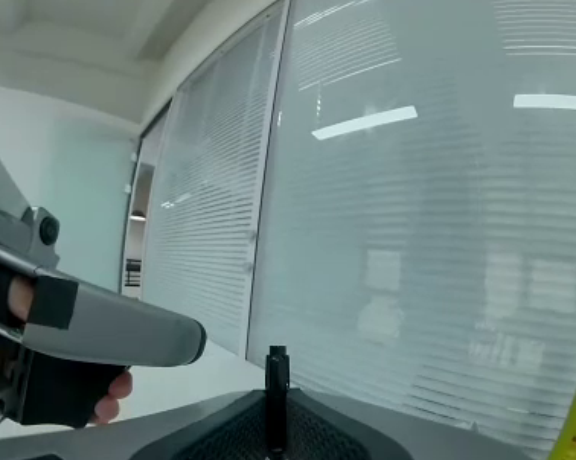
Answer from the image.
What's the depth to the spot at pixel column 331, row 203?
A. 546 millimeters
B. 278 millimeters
A. 546 millimeters
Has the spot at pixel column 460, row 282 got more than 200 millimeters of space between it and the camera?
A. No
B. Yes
B. Yes
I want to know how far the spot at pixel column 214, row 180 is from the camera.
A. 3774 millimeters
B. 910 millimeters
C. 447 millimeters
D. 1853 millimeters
B. 910 millimeters
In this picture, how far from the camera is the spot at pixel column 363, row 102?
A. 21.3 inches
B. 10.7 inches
A. 21.3 inches
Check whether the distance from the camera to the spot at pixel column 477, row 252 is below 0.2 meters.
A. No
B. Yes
A. No
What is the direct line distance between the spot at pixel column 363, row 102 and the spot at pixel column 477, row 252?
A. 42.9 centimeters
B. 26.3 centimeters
A. 42.9 centimeters
